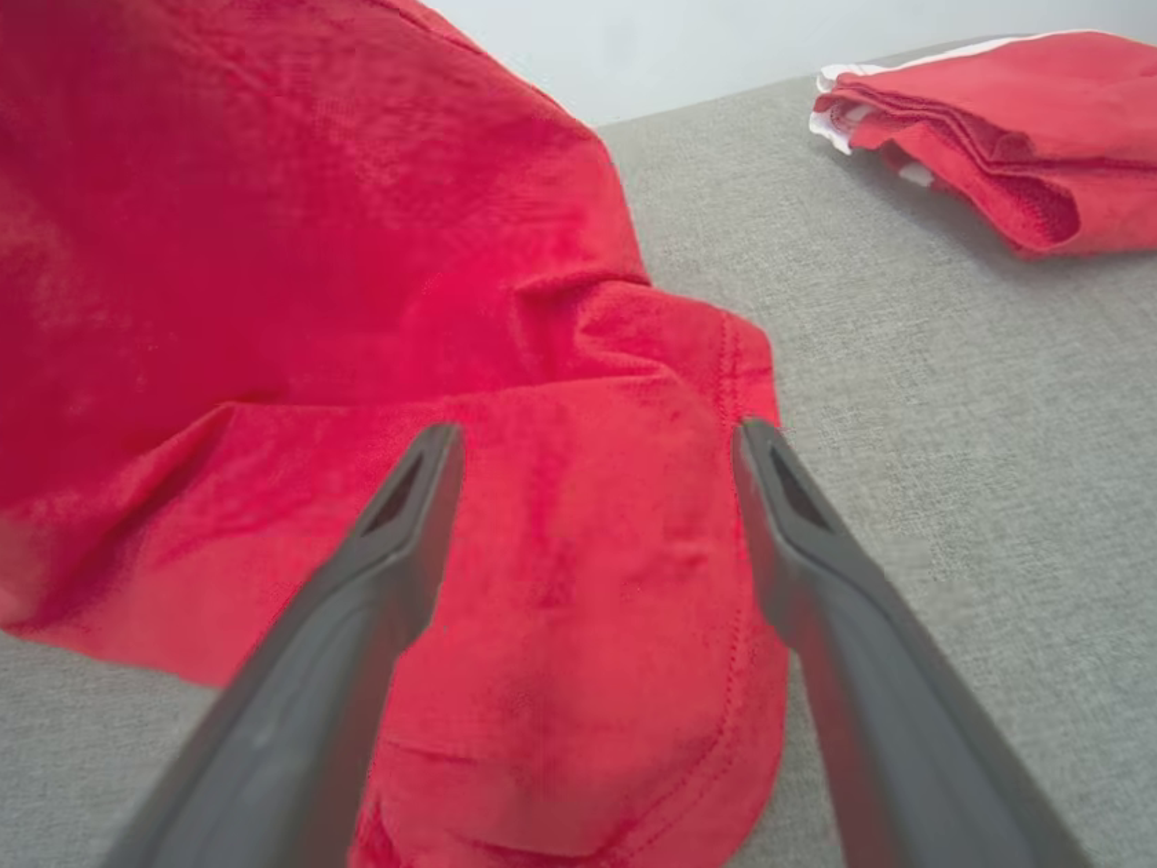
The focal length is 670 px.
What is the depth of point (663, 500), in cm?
18.2
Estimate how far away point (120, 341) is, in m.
0.207
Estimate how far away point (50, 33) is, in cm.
16.7
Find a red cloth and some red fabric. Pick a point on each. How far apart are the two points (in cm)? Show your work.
Red cloth: at (182, 232), depth ≈ 20.6 cm
Red fabric: at (1119, 153), depth ≈ 21.3 cm
Difference across the image ≈ 29.9 cm
Depth difference = 21.3 − 20.6 = 0.7 cm
Straight-line distance = √(difference across the image² + depth difference²) = √(29.9² + 0.7²) = 29.9 cm
